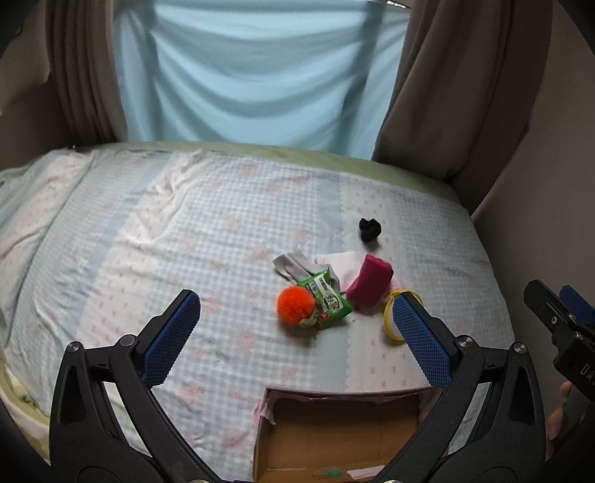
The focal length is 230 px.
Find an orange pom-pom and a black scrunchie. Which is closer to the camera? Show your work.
Orange pom-pom: at (296, 305), depth ≈ 39.2 cm
Black scrunchie: at (369, 229), depth ≈ 54.8 cm
Depths: 39.2 < 54.8
Closer to the camera: orange pom-pom
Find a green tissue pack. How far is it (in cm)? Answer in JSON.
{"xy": [327, 300], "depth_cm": 42.4}
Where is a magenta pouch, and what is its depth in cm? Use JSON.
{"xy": [370, 284], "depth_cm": 43.5}
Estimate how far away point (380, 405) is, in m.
0.314
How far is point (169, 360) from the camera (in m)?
0.077
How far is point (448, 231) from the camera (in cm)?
63.1
